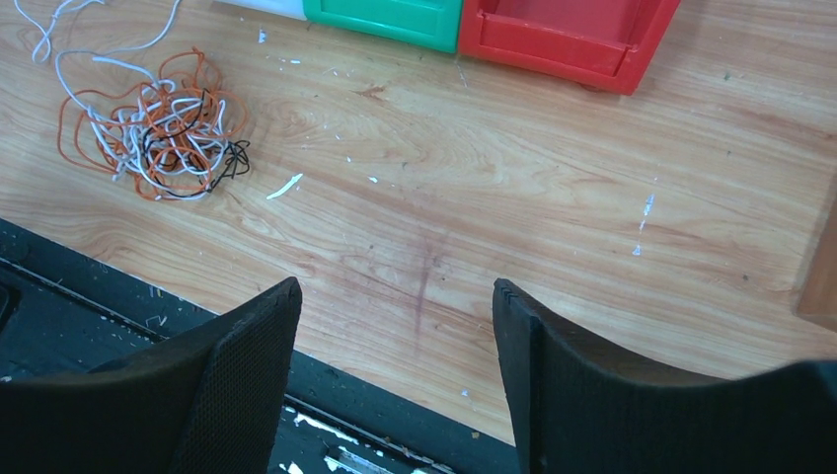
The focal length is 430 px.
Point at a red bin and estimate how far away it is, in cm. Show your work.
Position in the image: (579, 39)
Endpoints: (458, 47), (655, 47)
Apparent size = 655 - 458 = 197 px
True size ≈ 12.1 cm
Depth = focal length * true size / apparent size = 430 * 12.1 / 197 = 26.4 cm
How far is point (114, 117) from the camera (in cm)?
37.3
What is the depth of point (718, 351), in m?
0.26
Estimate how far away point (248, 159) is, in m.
0.34
